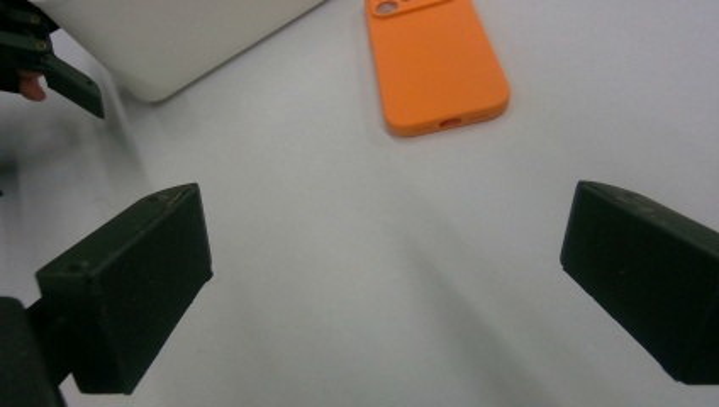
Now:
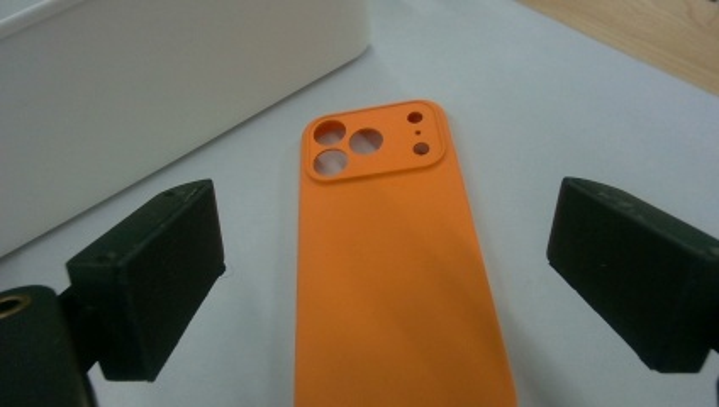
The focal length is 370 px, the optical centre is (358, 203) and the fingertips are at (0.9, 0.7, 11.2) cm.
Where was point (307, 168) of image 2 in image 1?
[372, 11]
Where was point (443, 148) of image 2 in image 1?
out of view
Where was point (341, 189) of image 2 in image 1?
[398, 20]
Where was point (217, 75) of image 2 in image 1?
out of view
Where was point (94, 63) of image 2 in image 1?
out of view
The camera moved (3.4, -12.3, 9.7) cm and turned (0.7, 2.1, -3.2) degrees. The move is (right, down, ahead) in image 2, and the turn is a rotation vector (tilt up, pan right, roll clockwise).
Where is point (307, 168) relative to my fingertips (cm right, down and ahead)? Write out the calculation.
Same point in image 1: (372, 11)
Lens distortion: small
Without the rotation = (372, 11) rotated by (-0.7, -2.1, 3.2) degrees = (369, 18)
Shift in y = 18 - 168 = -150 px
Pixels from centre = 18 - 203 = -185 px
Depth = (focal length · move down - pixels from centre · move ahead) / shift = (370 · (-12.3) - (-185) · 9.7) / (-150) = (-4551 - (-1794.5)) / (-150) = -2756.5 / (-150) = 18.4 cm
Right of the camera = (x - centre x) · depth / focal length = (307 - 358) · 18.4 / 370 = -2.5 cm
Down from the camera = (y - centre y) · depth / focal length = (168 - 203) · 18.4 / 370 = -1.7 cm
Offset = (right, down, depth) - fingertips = (-2.5, -1.7, 18.4) - (0.9, 0.7, 11.2) = (-3.4, -2.4, 7.2) cm
If I closed now, would that point be between the fingertips? no
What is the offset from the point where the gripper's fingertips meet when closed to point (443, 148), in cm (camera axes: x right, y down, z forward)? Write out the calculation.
Same point in image 1: out of view, so can't triangulate
Estimated depth ≈ 17.2 cm
Right of the camera = (x - centre x) · depth / focal length = (443 - 358) · 17.2 / 370 = 4.0 cm
Down from the camera = (y - centre y) · depth / focal length = (148 - 203) · 17.2 / 370 = -2.6 cm
Offset = (right, down, depth) - fingertips = (4.0, -2.6, 17.2) - (0.9, 0.7, 11.2) = (3.1, -3.3, 6.0) cm
If I closed now, would that point be between the fingertips? no
